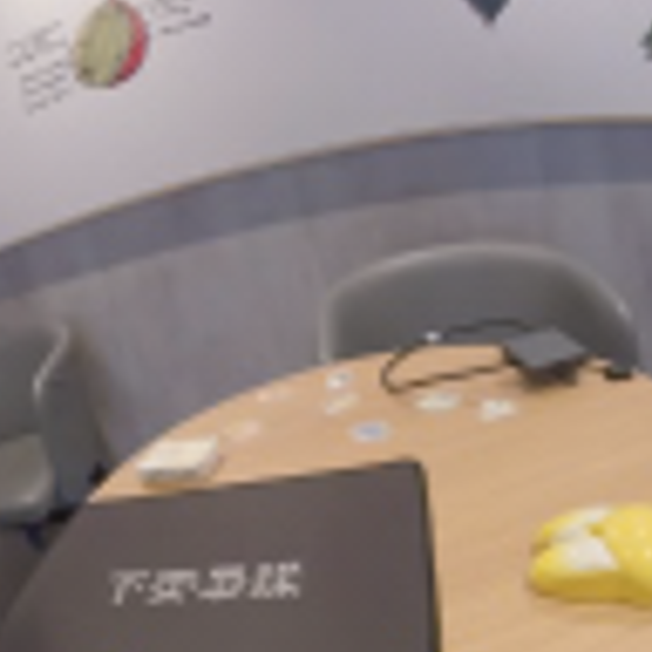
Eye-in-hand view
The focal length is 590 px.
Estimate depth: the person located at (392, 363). no person in this image
